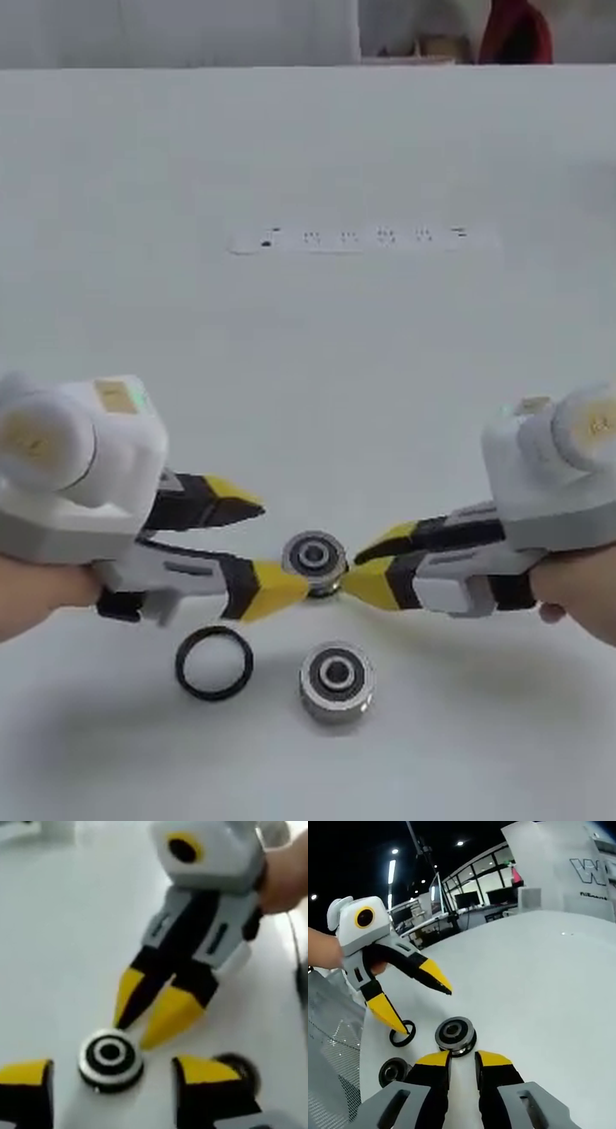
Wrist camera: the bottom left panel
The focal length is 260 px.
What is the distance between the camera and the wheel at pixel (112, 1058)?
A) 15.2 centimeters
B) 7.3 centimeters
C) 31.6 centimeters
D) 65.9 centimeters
A) 15.2 centimeters
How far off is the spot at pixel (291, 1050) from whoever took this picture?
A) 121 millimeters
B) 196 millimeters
B) 196 millimeters
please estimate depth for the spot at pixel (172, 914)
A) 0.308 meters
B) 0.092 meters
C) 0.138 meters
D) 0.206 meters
D) 0.206 meters
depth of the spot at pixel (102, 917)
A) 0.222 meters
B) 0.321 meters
B) 0.321 meters
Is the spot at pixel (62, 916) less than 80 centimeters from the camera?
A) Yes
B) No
A) Yes
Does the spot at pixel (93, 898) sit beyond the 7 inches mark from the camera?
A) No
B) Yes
B) Yes
